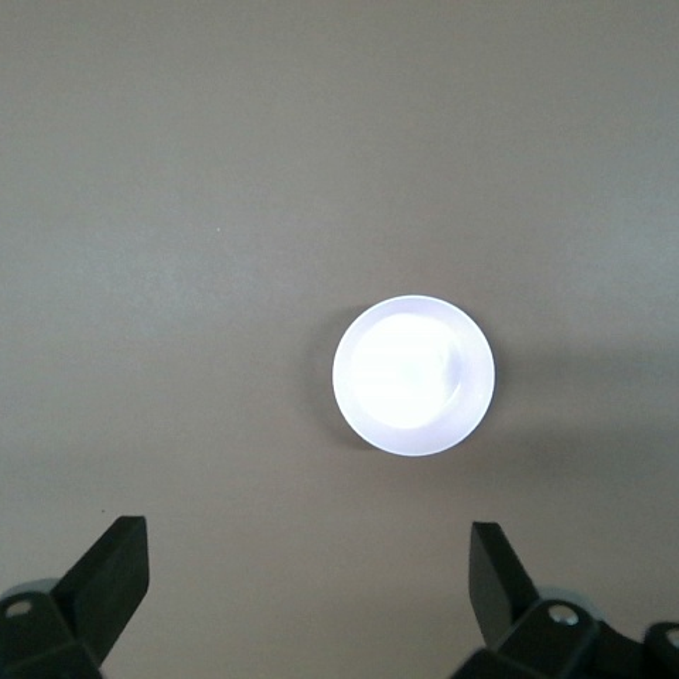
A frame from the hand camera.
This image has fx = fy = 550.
Report the horizontal and vertical correction that brings the gripper in line with the white bowl at pixel column 413, row 364.
A: right by 6.6 cm, down by 2.2 cm
B: right by 6.6 cm, up by 2.2 cm
C: left by 6.6 cm, down by 2.2 cm
D: left by 6.6 cm, up by 2.2 cm
B
Question for the scene: gripper goes 10 cm ahead in its facing direction — is the white bowl at pixel column 413, row 364 still beyond it?
A: No
B: Yes
B
